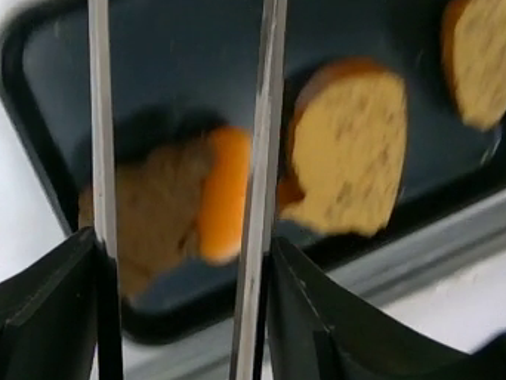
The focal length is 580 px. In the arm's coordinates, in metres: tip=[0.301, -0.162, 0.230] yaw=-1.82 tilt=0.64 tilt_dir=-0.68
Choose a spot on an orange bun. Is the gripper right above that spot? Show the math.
Orange bun: at (221, 221)
Going straight down, the gripper lands at: (92, 101)
Offset right in the image ≈ 0.068 m
Offset up in the image ≈ -0.070 m
Image right, in the arm's axes = (cos(yaw), sin(yaw)) = (cos(-1.82), sin(-1.82)) = (-0.247, -0.969)
Image up, in the arm's axes = (-sin(yaw), cos(yaw)) = (0.969, -0.247)
Move = offset right * image right + offset up * image up = 0.068 * (-0.247, -0.969) + (-0.070) * (0.969, -0.247) = (-0.085, -0.049) m
Target = tip + move = (0.301, -0.162) + (-0.085, -0.049) = (0.216, -0.211) m
Length of the move = sqrt((-0.085)^2 + (-0.049)^2) = 0.098 m
Lined up (within 0.02 m)? 0.098 >= 0.02, so no
